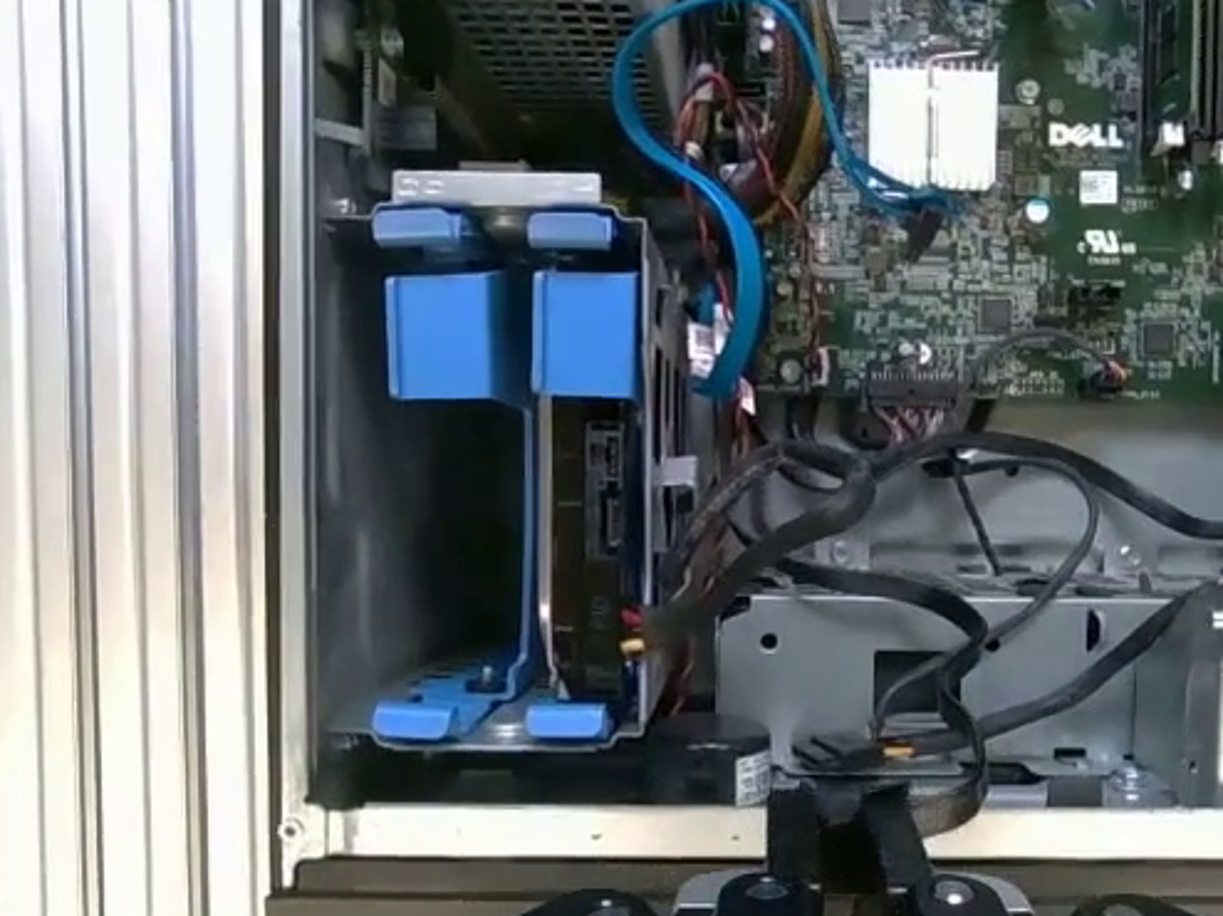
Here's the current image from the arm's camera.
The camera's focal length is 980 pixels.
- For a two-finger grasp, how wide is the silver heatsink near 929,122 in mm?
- 43 millimetres
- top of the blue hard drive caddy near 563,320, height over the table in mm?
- 158 millimetres
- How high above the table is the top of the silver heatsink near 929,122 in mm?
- 28 millimetres
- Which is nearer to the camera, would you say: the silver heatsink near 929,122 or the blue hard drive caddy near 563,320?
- the blue hard drive caddy
